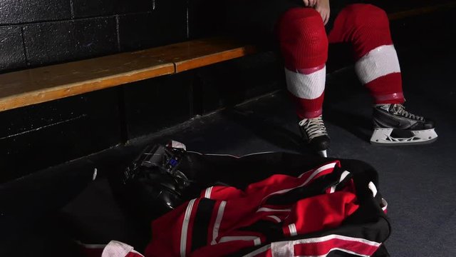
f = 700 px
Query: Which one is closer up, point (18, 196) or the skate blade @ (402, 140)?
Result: Point (18, 196)
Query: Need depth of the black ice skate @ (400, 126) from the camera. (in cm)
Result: 305.6 centimeters
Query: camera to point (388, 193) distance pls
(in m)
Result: 2.685 meters
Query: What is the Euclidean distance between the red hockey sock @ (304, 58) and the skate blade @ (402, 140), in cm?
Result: 61.6 centimeters
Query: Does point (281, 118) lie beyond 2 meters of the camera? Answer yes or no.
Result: Yes
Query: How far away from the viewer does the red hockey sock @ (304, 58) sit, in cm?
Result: 281.7 centimeters
